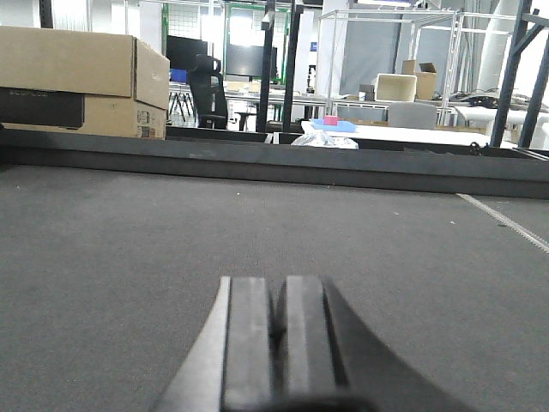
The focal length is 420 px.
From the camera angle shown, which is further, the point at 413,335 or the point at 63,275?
the point at 63,275

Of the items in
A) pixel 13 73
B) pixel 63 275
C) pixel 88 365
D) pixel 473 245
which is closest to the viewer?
pixel 88 365

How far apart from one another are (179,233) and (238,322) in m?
0.543

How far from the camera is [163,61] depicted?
3.544 feet

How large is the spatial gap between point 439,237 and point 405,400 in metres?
0.650

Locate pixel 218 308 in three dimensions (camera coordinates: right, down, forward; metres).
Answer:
(-0.013, 0.027, 0.099)

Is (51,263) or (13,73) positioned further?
(13,73)

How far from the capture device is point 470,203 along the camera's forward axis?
0.861m

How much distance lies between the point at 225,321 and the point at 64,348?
33.2 cm

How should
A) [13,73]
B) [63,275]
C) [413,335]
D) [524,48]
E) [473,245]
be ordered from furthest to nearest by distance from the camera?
[524,48], [13,73], [473,245], [63,275], [413,335]

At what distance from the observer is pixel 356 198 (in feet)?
2.785

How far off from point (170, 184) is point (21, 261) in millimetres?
375

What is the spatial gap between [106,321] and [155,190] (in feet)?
1.420

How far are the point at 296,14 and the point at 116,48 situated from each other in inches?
40.30

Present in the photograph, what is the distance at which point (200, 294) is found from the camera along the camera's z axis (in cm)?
46.0

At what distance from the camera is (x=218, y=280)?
0.493 metres

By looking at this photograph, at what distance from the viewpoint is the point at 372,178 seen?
934 millimetres

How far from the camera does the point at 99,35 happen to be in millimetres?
902

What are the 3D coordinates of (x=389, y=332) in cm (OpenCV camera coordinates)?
(11.3, 13.8, 41.8)

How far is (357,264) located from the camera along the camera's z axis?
0.558 m

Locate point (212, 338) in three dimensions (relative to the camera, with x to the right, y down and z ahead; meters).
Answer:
(-0.013, 0.031, 0.090)

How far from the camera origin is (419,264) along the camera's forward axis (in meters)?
0.570

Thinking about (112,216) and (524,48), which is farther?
(524,48)
